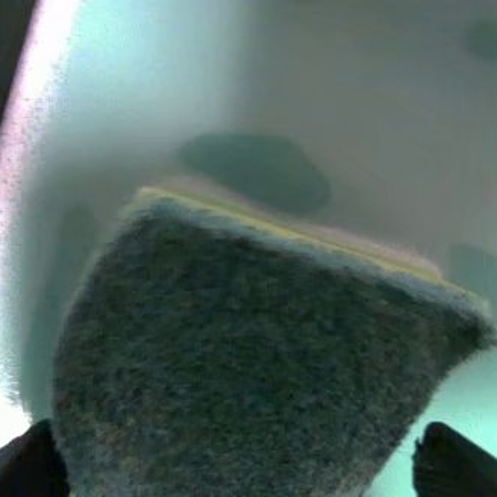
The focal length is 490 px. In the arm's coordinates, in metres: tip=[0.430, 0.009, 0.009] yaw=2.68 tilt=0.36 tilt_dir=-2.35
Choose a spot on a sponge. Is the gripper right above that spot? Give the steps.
Sponge: at (264, 343)
Going straight down, the gripper lands at: (238, 447)
Offset right in the image ≈ 0.004 m
Offset up in the image ≈ 0.022 m
Image right, in the arm's axes = (cos(yaw), sin(yaw)) = (cos(2.68), sin(2.68)) = (-0.895, 0.445)
Image up, in the arm's axes = (-sin(yaw), cos(yaw)) = (-0.445, -0.895)
Move = offset right * image right + offset up * image up = 0.004 * (-0.895, 0.445) + 0.022 * (-0.445, -0.895) = (-0.013, -0.018) m
Target = tip + move = (0.430, 0.009) + (-0.013, -0.018) = (0.417, -0.009) m
Length of the move = sqrt((-0.013)^2 + (-0.018)^2) = 0.022 m
Lined up (within 0.02 m)? 0.022 >= 0.02, so no
